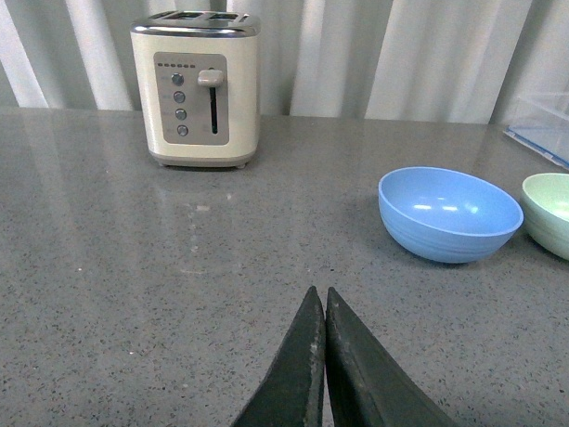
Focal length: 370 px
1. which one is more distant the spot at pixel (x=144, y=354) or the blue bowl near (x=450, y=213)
the blue bowl near (x=450, y=213)
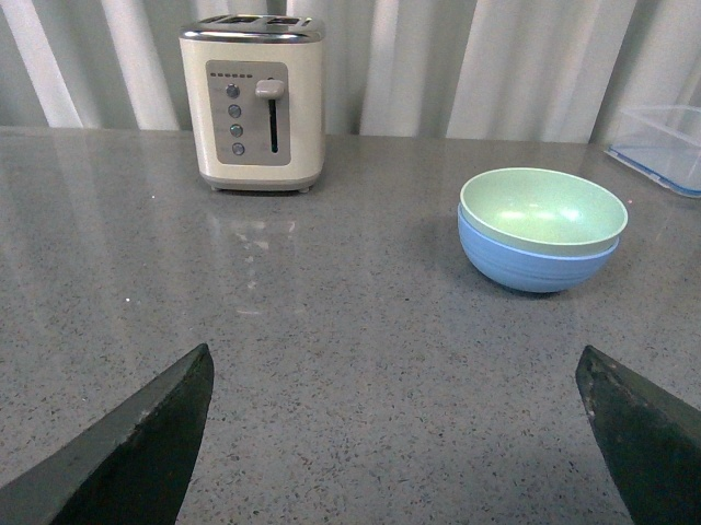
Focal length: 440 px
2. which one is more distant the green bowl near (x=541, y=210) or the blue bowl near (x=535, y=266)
the green bowl
